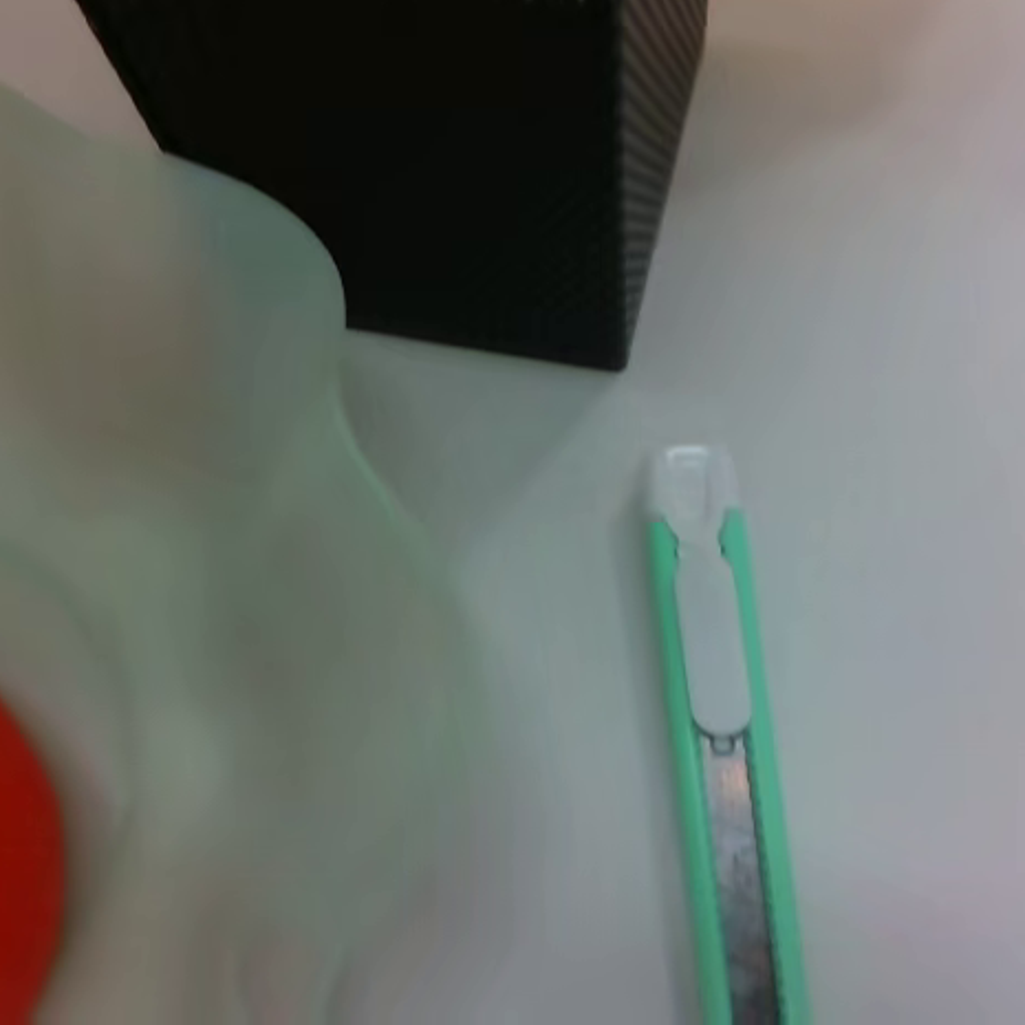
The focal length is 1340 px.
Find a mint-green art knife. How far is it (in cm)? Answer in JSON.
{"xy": [713, 651], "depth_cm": 21.8}
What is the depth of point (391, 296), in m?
0.232
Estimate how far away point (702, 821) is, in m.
0.206
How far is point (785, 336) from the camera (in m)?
0.235
